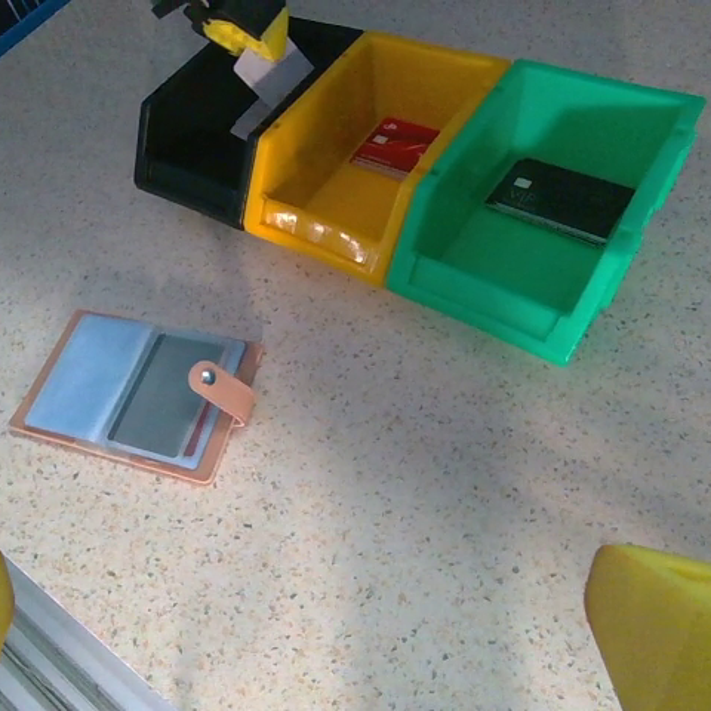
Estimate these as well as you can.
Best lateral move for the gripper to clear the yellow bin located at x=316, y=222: left.
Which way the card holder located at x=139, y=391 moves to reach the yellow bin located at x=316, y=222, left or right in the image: right.
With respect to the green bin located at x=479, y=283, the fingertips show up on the left side of the frame.
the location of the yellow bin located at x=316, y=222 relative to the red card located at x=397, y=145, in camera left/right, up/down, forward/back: 7.0 centimetres left, 8.1 centimetres down and 7.5 centimetres back
